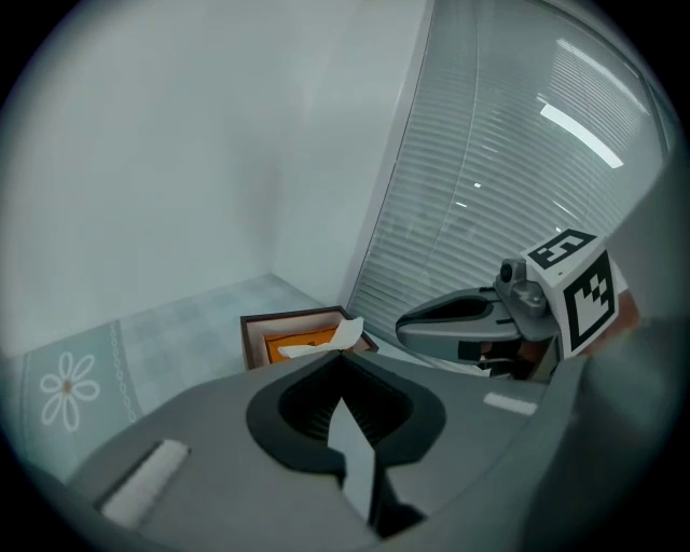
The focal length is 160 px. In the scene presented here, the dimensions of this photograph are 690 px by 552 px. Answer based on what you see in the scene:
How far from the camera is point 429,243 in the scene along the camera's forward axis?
1.197 ft

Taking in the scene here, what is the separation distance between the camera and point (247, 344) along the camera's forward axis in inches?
7.57

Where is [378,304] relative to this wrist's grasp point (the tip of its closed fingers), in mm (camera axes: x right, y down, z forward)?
(89, 30, 340)

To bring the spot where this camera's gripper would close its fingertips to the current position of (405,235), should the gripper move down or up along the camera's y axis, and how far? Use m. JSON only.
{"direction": "up", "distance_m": 0.152}

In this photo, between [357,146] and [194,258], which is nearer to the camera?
[194,258]

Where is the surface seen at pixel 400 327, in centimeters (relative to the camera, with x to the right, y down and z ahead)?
(5.2, 4.9, 14.4)

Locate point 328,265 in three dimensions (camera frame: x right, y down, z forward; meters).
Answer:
(-0.047, -0.027, 0.465)

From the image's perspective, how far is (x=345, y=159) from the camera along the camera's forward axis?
375mm

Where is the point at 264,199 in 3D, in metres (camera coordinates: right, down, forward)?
(-0.232, -0.219, 0.421)

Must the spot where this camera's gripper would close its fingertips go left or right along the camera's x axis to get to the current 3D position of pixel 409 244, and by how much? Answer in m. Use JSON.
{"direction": "right", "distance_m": 0.153}

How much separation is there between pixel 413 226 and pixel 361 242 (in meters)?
0.135

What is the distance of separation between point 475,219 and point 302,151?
1.653ft

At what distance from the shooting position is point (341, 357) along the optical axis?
3.63 inches

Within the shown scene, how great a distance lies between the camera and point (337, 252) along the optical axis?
44.5 cm

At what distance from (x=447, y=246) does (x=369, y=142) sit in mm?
325

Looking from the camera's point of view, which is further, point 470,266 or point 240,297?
point 240,297

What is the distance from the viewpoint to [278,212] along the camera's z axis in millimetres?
485

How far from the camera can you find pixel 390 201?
382 mm

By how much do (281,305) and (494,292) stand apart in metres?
0.447

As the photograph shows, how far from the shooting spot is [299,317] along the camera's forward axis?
0.958ft

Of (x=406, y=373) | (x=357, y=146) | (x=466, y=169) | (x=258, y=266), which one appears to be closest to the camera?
(x=406, y=373)

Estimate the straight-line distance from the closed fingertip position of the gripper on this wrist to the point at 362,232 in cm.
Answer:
34.1

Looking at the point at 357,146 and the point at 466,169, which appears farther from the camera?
the point at 357,146

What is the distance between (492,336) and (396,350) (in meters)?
0.363

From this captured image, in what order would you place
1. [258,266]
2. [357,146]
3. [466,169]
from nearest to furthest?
[466,169] < [357,146] < [258,266]

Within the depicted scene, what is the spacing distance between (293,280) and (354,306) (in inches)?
8.57

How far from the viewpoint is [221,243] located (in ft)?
1.179
